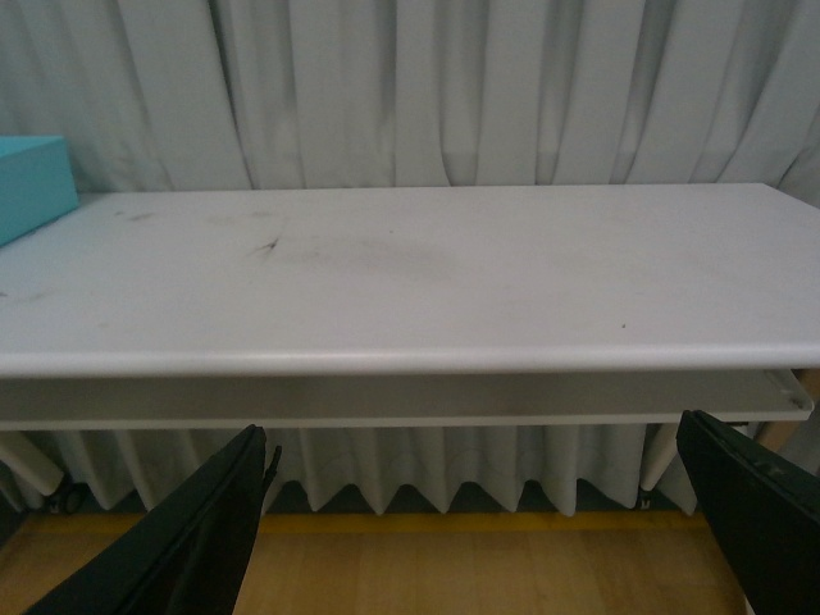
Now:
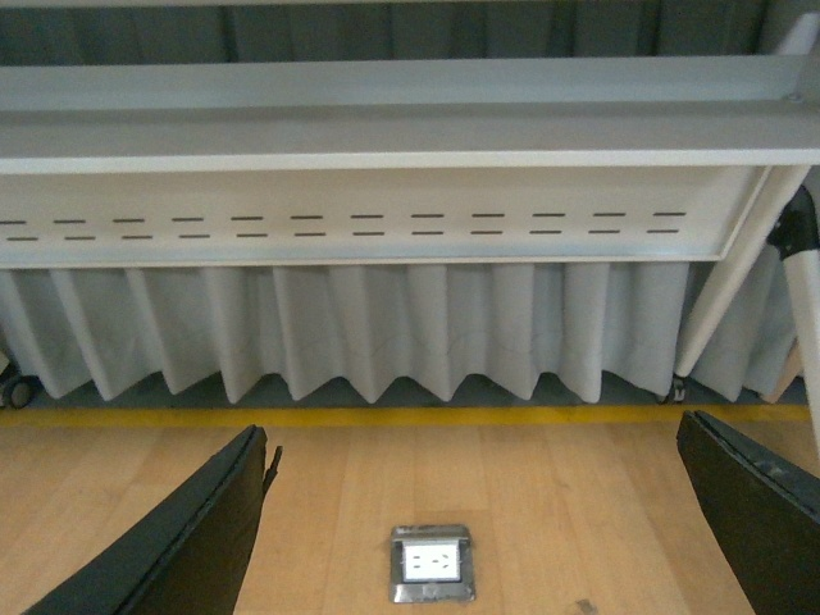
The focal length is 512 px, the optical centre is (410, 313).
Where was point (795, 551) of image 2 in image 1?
on the gripper
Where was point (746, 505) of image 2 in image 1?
on the gripper
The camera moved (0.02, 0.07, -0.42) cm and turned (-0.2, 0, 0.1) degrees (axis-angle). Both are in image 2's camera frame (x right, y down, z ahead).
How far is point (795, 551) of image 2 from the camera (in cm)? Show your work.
Same point in image 1: it moves with the camera, so can't triangulate
Estimated depth: about 7.2 cm
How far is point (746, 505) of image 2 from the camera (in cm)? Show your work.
Same point in image 1: it moves with the camera, so can't triangulate
Estimated depth: about 8.1 cm
